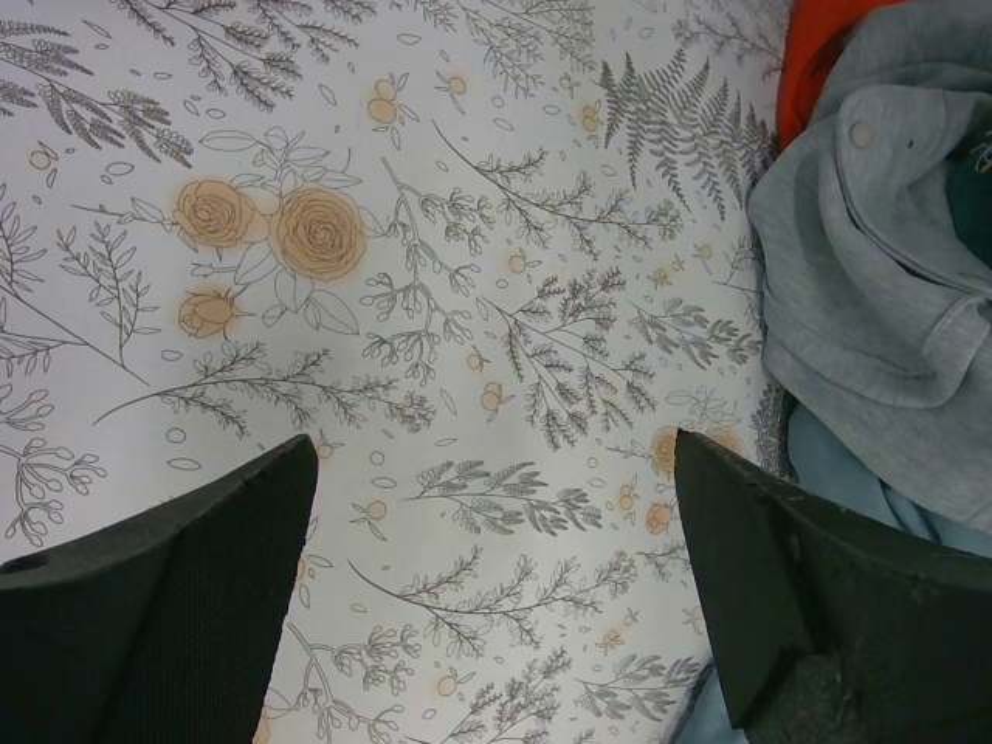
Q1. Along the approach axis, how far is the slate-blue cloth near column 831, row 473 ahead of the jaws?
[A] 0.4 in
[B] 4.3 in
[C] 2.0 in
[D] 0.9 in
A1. B

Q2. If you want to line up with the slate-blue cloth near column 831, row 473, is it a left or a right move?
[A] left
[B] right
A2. B

